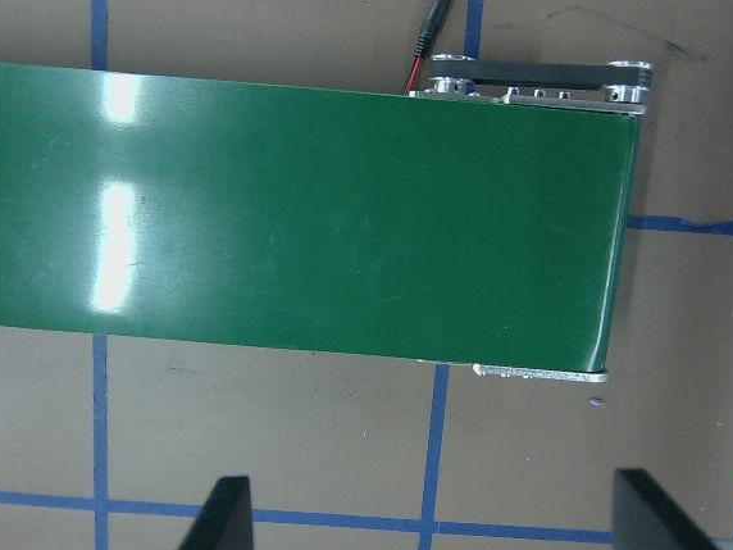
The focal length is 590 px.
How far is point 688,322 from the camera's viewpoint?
0.413 metres

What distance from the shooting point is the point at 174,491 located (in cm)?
45.1

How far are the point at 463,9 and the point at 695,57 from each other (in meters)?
0.156

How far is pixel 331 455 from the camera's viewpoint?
44.1 cm

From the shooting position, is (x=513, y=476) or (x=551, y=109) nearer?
(x=551, y=109)

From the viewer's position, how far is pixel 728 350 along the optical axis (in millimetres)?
416

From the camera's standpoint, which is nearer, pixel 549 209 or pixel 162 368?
pixel 549 209

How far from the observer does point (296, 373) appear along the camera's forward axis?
1.410 ft

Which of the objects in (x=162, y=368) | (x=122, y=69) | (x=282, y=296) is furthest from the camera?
(x=162, y=368)

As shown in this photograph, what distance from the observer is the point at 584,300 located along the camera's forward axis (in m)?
0.346

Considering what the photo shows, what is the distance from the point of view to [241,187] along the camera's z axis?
1.122ft

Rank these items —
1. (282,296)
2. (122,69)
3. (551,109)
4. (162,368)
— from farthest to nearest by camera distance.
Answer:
(162,368), (122,69), (282,296), (551,109)

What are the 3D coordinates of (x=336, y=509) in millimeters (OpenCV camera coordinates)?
(-22, 176, 449)

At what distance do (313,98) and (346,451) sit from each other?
10.03 inches

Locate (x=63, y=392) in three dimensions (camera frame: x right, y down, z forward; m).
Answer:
(-0.220, 0.086, 0.438)

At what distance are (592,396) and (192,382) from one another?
289mm

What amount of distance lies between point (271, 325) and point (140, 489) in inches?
7.77

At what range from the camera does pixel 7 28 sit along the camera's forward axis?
1.282 ft

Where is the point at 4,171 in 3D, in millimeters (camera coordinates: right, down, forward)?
(-208, -60, 345)

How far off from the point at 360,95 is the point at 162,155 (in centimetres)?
11.8

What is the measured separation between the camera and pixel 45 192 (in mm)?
347

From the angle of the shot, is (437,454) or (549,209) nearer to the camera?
(549,209)
